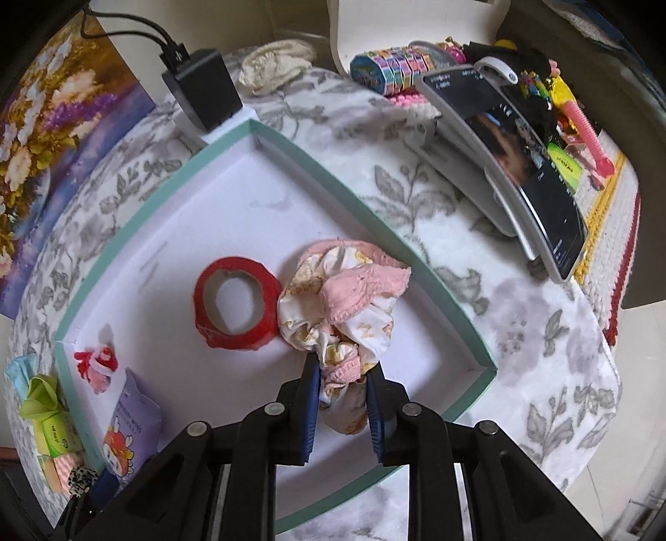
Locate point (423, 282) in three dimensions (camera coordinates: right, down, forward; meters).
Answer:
(0.043, -0.005, 0.121)

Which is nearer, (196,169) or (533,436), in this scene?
(533,436)

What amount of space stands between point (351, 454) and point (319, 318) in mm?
79

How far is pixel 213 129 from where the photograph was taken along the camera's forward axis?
0.157 meters

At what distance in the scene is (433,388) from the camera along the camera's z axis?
0.413ft

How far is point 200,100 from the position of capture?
12.4cm

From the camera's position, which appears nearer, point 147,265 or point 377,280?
point 377,280

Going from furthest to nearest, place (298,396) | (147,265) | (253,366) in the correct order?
(147,265)
(253,366)
(298,396)

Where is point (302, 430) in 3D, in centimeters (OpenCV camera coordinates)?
(-1.1, 4.2, 7.0)

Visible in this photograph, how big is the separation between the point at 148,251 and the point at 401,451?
0.714 feet

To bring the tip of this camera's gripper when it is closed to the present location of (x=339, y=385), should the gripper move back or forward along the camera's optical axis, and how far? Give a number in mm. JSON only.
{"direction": "back", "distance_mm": 23}

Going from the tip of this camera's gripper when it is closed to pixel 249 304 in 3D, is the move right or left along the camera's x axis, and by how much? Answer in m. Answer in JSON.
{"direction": "left", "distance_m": 0.054}

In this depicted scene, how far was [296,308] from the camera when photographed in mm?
123

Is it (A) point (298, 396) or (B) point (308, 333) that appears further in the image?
(B) point (308, 333)

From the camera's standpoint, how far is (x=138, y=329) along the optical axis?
0.495 ft

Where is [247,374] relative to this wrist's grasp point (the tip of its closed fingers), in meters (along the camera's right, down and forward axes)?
(-0.053, 0.011, 0.008)

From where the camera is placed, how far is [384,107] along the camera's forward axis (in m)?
0.183

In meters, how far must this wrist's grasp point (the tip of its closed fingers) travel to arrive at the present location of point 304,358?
0.020

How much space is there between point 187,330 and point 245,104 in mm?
231

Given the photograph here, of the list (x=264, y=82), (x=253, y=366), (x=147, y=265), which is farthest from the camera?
(x=264, y=82)

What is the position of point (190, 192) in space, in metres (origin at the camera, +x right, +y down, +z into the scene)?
(-0.117, -0.081, 0.168)

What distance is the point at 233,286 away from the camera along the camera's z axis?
15.1 cm

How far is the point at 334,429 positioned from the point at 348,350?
40mm

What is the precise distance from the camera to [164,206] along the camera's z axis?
0.525ft

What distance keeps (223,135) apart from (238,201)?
5.6 centimetres

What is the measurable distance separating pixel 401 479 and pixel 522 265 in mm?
155

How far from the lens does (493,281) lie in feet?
0.455
